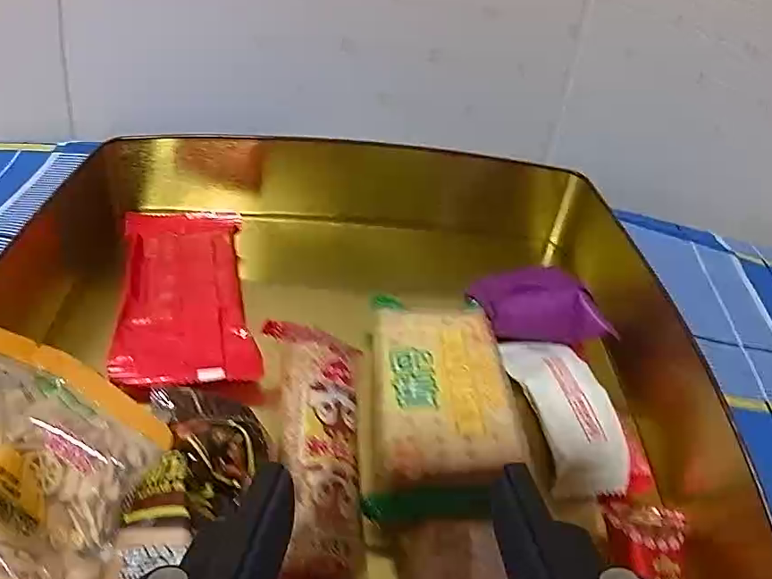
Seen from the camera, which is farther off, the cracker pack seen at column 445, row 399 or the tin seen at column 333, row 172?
tin

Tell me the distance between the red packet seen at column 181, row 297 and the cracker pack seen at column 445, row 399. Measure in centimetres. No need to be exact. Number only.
12

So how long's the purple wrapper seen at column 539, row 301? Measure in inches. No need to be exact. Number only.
2

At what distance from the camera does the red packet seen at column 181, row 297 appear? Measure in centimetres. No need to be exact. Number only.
22

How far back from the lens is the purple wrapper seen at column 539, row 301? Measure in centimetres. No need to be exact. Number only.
23

